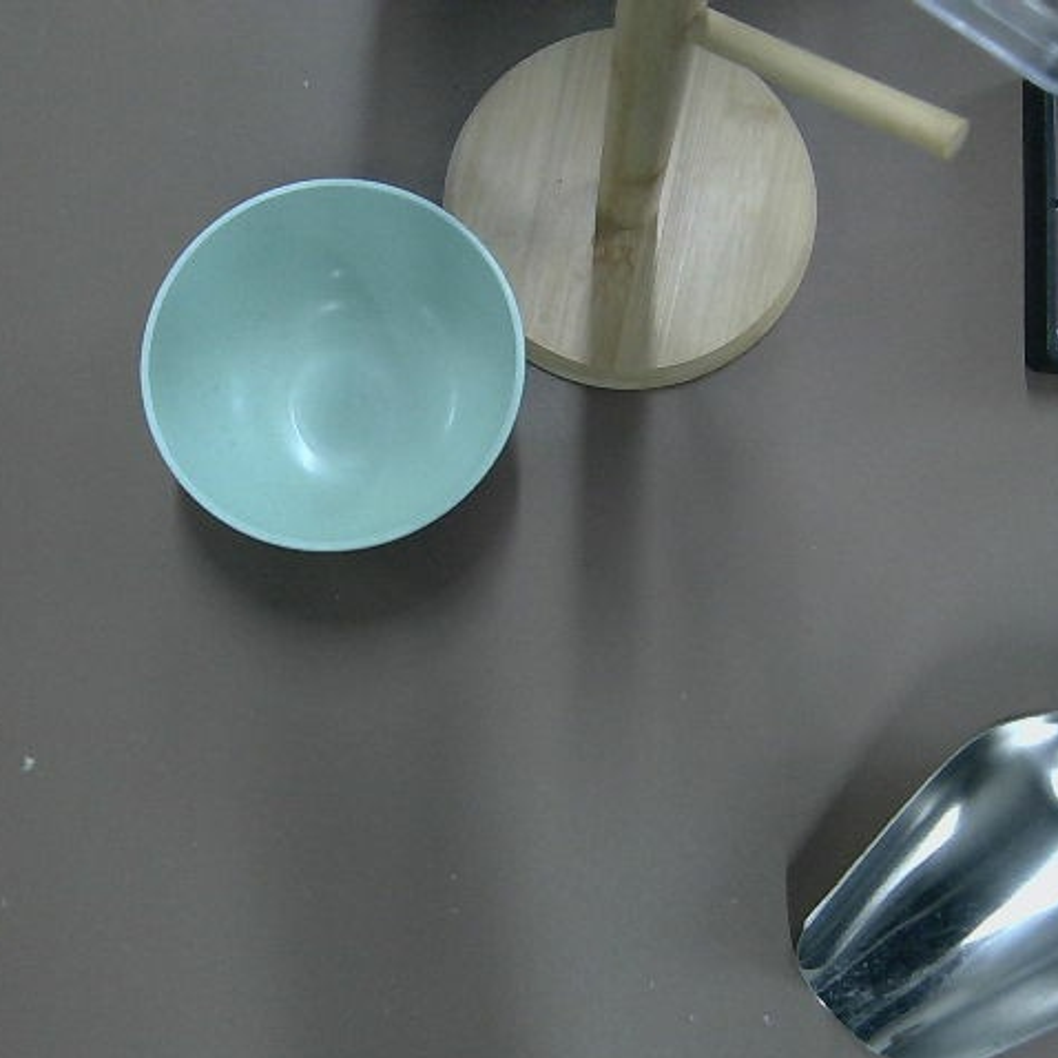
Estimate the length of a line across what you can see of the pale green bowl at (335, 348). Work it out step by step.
Actual size ≈ 13.4 cm
Edges: (142, 365), (523, 365)
Apparent size = 523 - 142 = 381 px
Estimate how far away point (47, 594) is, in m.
0.407
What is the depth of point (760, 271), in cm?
40.9
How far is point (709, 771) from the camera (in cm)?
39.2
